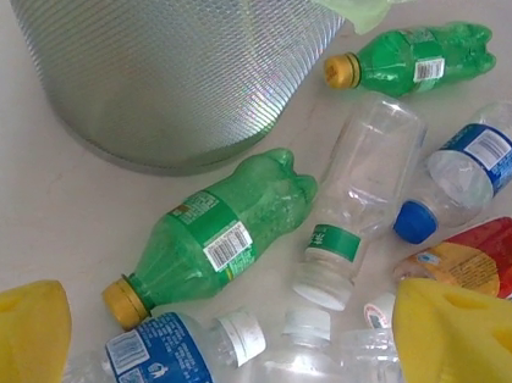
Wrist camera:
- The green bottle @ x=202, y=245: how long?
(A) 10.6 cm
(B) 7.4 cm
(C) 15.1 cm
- (C) 15.1 cm
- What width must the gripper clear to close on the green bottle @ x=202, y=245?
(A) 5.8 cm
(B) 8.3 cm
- (A) 5.8 cm
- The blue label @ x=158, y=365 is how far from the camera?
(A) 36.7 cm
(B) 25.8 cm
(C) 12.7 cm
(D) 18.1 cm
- (B) 25.8 cm
